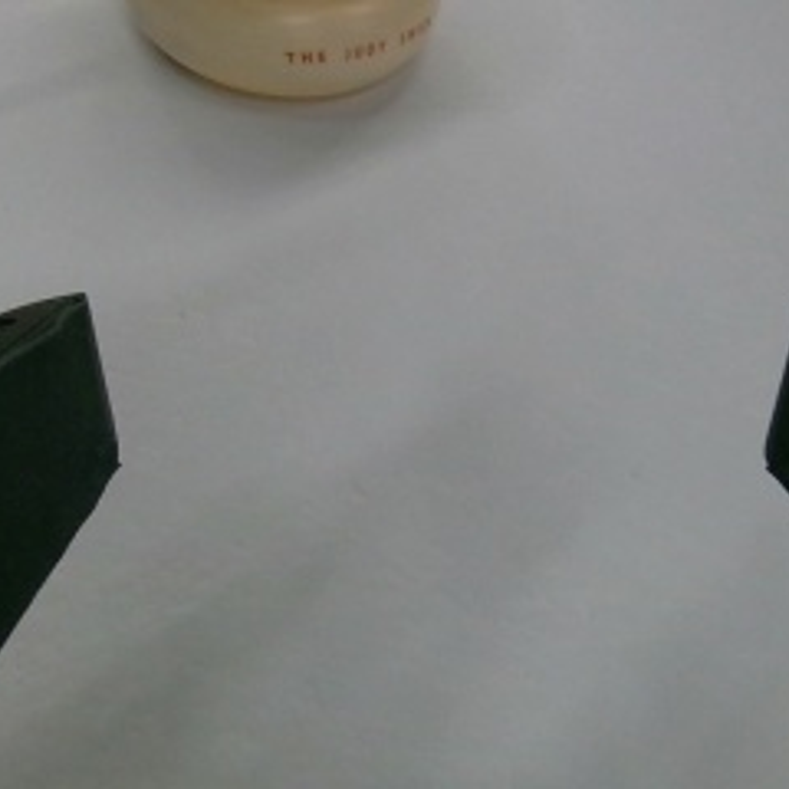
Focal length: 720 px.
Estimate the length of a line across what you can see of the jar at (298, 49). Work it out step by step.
Real span ≈ 8.2 cm
Edges: (156, 49), (422, 49)
Span in the image = 422 - 156 = 266 px
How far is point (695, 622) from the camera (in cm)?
15.8
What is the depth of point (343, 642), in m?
0.14
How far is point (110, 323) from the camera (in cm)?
17.4
